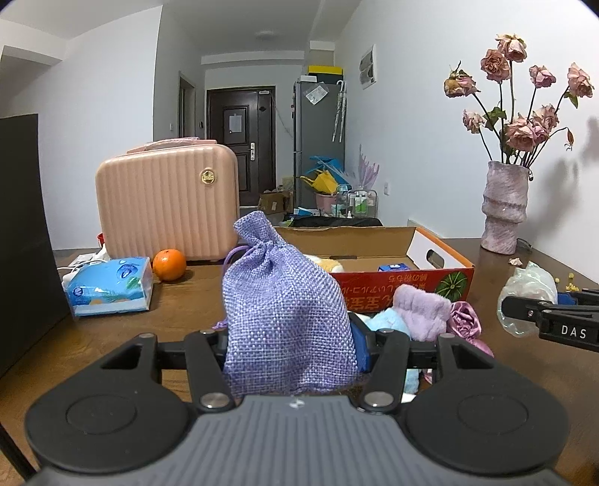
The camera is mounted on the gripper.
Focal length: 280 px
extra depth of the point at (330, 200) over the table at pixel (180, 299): 7.3 ft
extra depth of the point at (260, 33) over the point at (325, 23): 1.6 ft
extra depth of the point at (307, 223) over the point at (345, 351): 4.1 ft
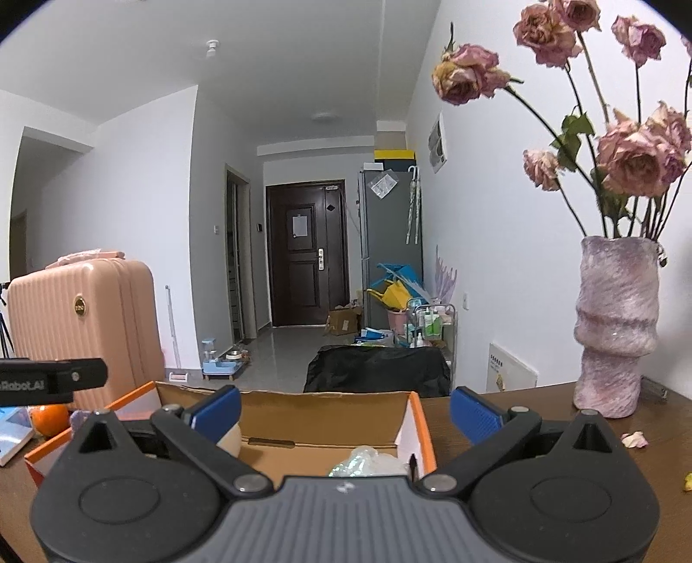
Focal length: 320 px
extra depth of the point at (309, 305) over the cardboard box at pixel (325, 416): 14.4 ft
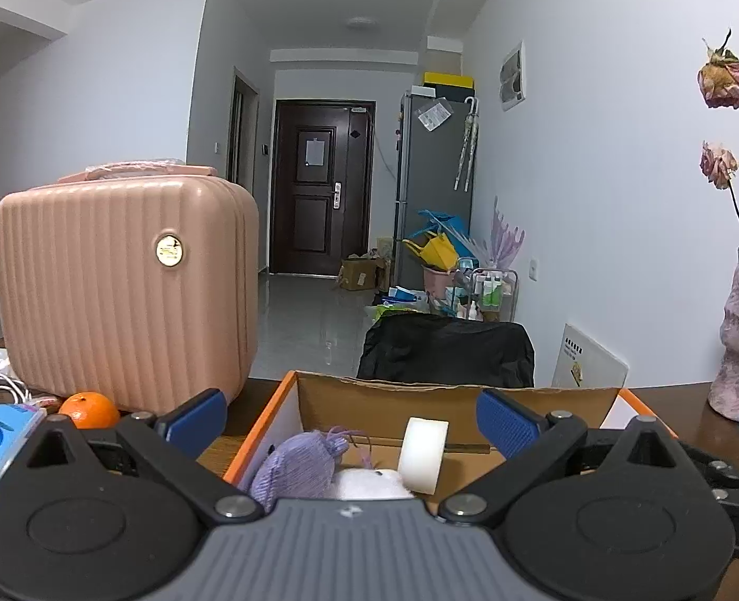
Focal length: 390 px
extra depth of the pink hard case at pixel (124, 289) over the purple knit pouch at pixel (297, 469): 0.3 ft
